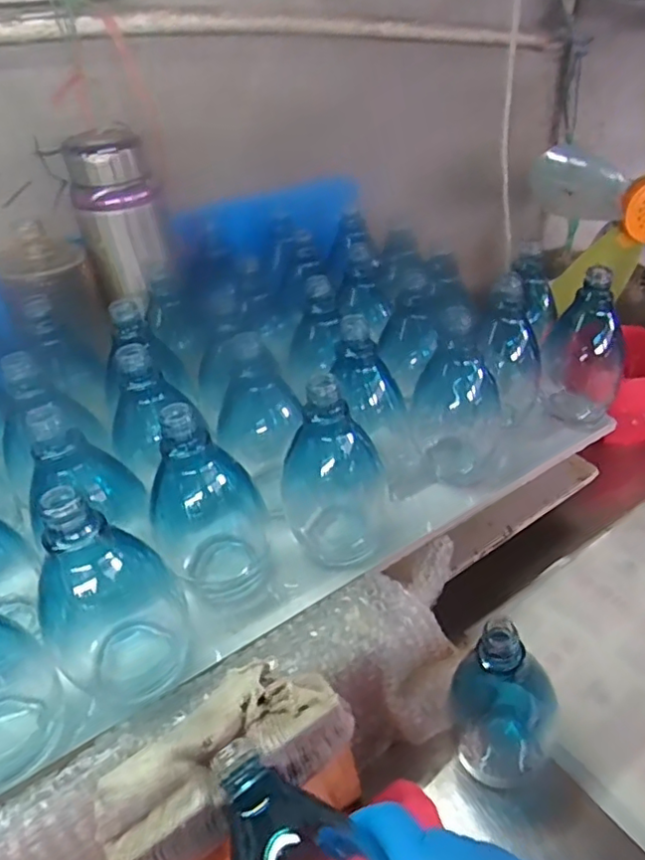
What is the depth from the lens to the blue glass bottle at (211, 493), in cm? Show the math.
Edges: (159, 420), (272, 569)
True size across the line of sight ≈ 12.3 cm
Size in pixels = √((272 - 159)² + (569 - 420)²) = 187 px
Focal length ≈ 600 px
Depth = focal length · true size / size in pixels = 600 · 12.3 / 187 = 39.5 cm
